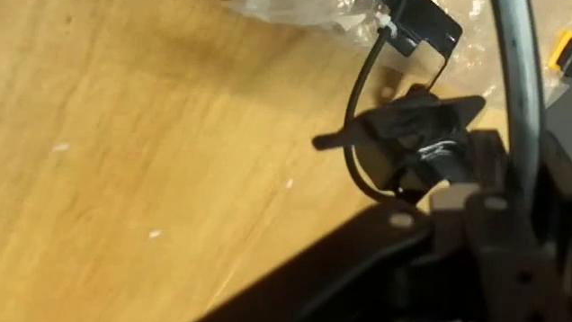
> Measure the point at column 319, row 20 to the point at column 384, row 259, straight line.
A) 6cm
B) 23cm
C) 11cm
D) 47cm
B) 23cm
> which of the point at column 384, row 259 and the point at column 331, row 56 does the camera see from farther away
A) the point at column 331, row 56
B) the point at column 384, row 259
A) the point at column 331, row 56
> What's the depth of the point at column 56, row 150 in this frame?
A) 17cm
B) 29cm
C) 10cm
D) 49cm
B) 29cm
